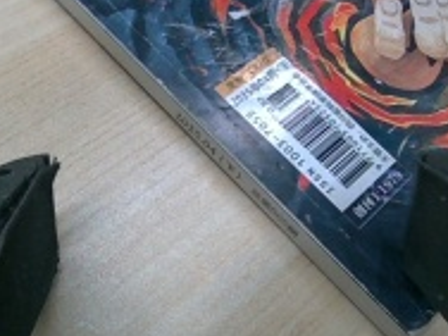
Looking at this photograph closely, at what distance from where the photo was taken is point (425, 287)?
88mm

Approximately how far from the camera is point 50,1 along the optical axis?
0.133 metres

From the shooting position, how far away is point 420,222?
0.290ft

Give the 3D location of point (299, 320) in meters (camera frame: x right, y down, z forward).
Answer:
(0.015, 0.030, 0.106)

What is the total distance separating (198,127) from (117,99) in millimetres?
23

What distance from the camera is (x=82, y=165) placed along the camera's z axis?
0.371 ft

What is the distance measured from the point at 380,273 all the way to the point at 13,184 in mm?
70

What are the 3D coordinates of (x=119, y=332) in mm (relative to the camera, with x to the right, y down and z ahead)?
(-20, 31, 99)

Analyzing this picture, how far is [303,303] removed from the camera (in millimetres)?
107

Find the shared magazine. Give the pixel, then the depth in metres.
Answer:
(306,44), 0.128 metres

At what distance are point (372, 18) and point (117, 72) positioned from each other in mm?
68

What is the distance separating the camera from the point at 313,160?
113 mm

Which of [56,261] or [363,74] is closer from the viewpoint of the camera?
[56,261]

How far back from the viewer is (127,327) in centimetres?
9.9

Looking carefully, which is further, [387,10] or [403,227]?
[387,10]

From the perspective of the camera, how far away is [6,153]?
0.112m

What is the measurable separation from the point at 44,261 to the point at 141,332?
0.025 m
